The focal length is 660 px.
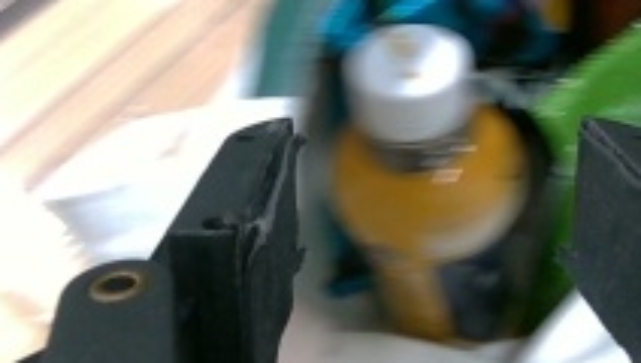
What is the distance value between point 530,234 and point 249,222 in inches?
6.35

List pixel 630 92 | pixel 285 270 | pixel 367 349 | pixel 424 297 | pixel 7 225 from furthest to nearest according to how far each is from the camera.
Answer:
pixel 7 225 → pixel 367 349 → pixel 424 297 → pixel 630 92 → pixel 285 270

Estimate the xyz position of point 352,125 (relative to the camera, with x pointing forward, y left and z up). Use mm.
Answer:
(200, -10, 17)

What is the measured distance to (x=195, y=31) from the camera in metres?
0.490

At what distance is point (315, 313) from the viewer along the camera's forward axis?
0.289 meters

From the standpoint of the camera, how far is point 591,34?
23.9cm

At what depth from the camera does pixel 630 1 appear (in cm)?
21.2

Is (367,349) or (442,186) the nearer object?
(442,186)

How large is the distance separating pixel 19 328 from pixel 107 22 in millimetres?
257

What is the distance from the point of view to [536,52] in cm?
22.5

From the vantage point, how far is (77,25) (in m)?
0.526

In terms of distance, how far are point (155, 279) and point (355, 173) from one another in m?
0.134

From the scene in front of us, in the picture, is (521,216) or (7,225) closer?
(521,216)

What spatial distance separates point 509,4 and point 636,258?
14.2 centimetres

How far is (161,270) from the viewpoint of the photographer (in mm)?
72

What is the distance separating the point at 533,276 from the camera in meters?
0.234

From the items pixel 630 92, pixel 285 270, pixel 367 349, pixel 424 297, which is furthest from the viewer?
pixel 367 349

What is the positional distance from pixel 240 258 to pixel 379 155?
4.74 inches

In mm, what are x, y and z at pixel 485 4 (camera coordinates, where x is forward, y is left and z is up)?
(200, -52, 56)

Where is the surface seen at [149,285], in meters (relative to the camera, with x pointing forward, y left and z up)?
(0.070, 0.017, -0.010)

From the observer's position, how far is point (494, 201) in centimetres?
19.6

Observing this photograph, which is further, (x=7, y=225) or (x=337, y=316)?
(x=7, y=225)
